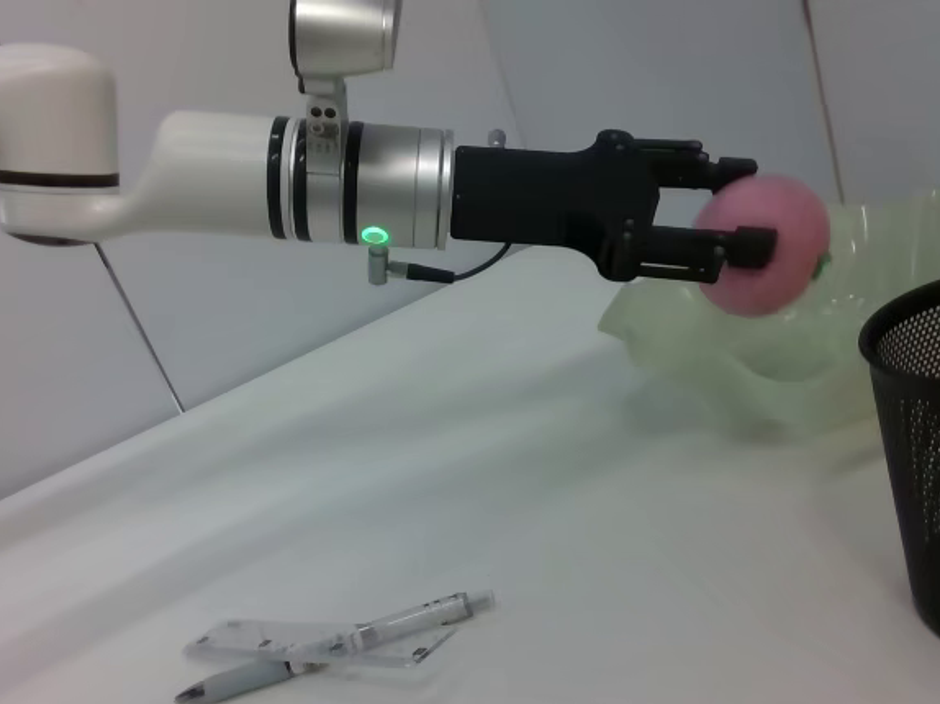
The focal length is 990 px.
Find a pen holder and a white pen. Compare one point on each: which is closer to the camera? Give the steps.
Pen holder: pixel (912, 339), depth ≈ 33.9 cm
White pen: pixel (449, 609), depth ≈ 43.6 cm
Comparison: 33.9 < 43.6
Closer to the camera: pen holder
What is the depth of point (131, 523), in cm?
66.7
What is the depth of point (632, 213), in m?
0.429
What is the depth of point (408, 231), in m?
0.441
